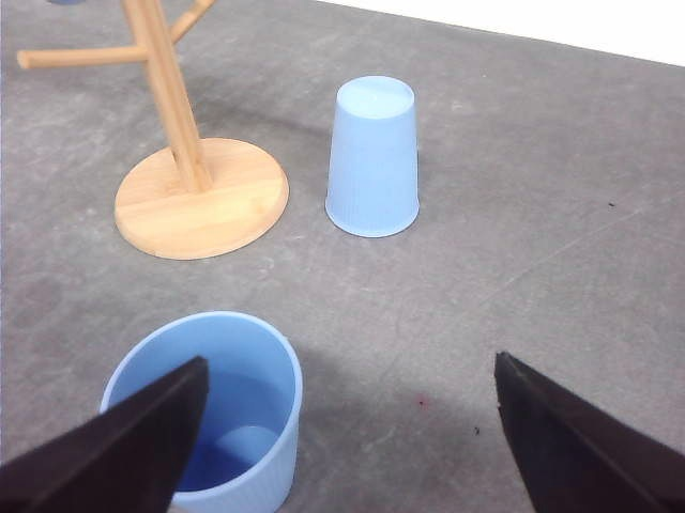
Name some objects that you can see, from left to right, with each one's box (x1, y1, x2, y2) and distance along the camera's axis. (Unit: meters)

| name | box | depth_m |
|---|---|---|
| wooden mug tree | [17, 0, 289, 260] | 0.423 |
| blue plastic cup | [101, 312, 303, 513] | 0.289 |
| blue plastic cup | [325, 76, 420, 237] | 0.373 |

